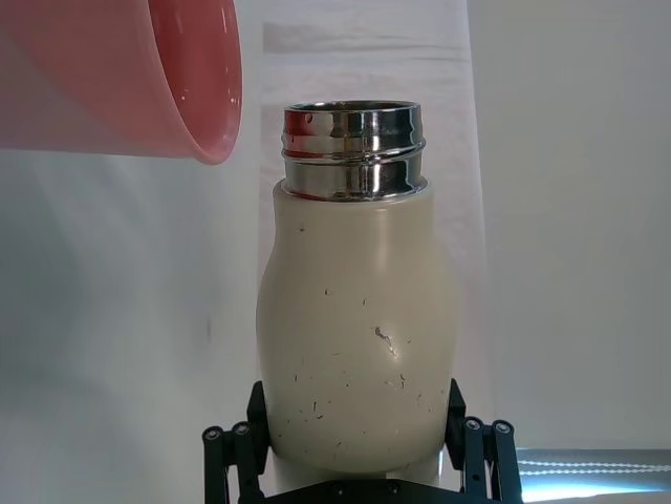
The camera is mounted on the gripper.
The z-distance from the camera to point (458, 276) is 561 millimeters.
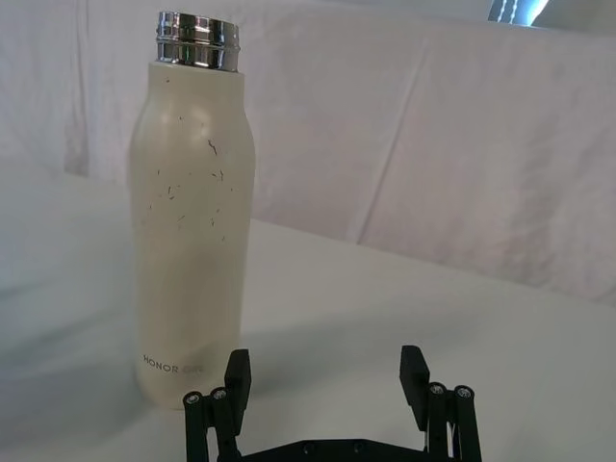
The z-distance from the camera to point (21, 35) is 637 millimeters.
